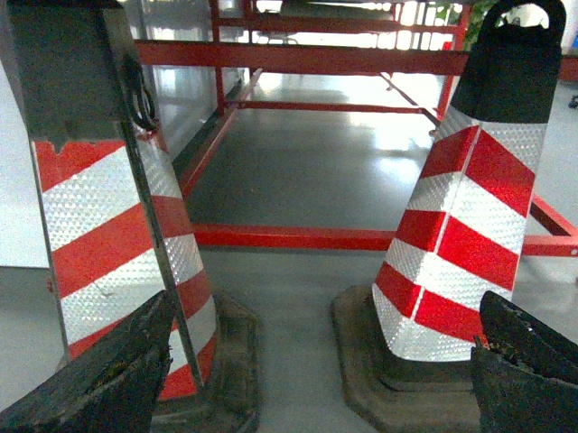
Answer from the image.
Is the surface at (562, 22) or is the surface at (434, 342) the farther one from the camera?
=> The surface at (434, 342)
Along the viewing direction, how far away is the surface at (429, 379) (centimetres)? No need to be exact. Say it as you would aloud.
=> Sixty-six centimetres
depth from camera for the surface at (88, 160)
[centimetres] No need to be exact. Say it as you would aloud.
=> Forty centimetres
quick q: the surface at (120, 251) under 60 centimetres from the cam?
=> Yes
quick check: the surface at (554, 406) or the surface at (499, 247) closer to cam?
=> The surface at (554, 406)
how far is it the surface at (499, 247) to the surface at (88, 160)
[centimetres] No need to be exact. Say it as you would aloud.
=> Fifty-seven centimetres
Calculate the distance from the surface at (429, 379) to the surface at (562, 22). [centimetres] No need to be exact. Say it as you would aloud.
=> Fifty-eight centimetres
